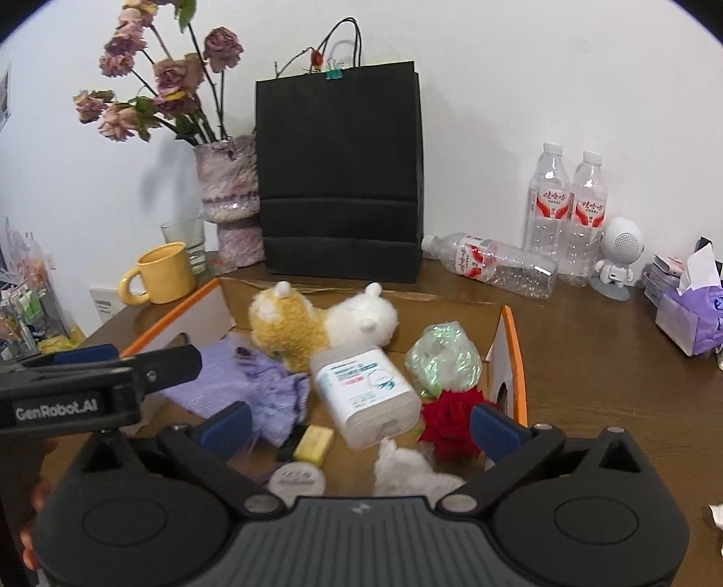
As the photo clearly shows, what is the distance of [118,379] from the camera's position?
11.0 cm

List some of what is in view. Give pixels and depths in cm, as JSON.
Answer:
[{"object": "brown table", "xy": [610, 407], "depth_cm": 26.6}, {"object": "white fluffy scrap", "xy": [407, 470], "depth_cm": 20.3}, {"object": "round white lid", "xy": [296, 479], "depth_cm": 21.9}, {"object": "yellow block", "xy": [315, 445], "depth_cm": 24.7}, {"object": "orange-rimmed cardboard box", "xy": [515, 357], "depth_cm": 23.3}]

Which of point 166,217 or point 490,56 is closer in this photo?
point 490,56

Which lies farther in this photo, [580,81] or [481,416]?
[580,81]

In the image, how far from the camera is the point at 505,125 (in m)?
0.435

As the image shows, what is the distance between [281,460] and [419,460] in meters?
0.106

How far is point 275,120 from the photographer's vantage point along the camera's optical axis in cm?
42.8

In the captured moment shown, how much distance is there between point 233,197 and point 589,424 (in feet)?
1.949

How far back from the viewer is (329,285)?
1.697 ft

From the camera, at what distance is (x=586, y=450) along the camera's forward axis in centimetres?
7.2

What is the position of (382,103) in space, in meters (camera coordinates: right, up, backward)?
(0.027, 0.298, -0.380)

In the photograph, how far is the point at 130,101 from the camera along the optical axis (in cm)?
37.9

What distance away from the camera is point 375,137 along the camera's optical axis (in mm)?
408

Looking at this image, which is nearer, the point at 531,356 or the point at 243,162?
the point at 531,356

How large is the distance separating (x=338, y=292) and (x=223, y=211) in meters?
0.323

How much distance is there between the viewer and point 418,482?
0.643ft

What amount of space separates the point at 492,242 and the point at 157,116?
1.987ft

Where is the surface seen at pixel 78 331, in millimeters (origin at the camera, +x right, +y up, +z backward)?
(-1431, -31, -1243)
